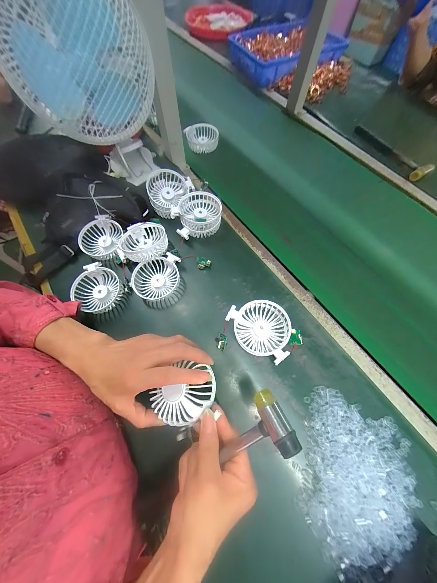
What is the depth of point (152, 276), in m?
0.37
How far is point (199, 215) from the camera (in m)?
0.40
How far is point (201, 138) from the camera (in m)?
0.54
